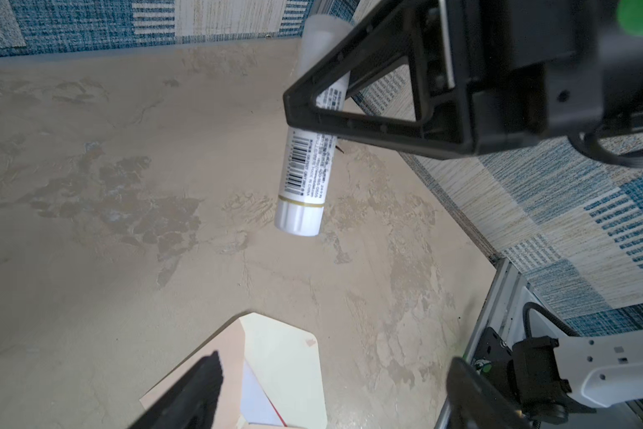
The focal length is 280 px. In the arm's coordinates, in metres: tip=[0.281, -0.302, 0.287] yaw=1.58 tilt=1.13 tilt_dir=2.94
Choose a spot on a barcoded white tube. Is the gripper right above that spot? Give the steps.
Barcoded white tube: pixel (299, 195)
Going straight down, the gripper lands at: (219, 413)
Error right in the picture ≈ -0.011 m (measured parallel to the ground, though from here the point appears right of the landing spot)
Error up in the picture ≈ 0.075 m
Picture right, in the arm's axes = (cos(yaw), sin(yaw)) = (cos(1.58), sin(1.58)) = (-0.009, 1.000)
Picture up, in the arm's axes = (-sin(yaw), cos(yaw)) = (-1.000, -0.009)
Move = error right × picture right + error up × picture up = -0.011 × (-0.009, 1.000) + 0.075 × (-1.000, -0.009) = (-0.075, -0.012) m
New position = tip + move = (0.281, -0.302) + (-0.075, -0.012) = (0.206, -0.314) m
Length of the move = √((-0.075)² + (-0.012)²) = 0.076 m
Lined up (within 0.02 m)? 0.076 ≥ 0.02, so no
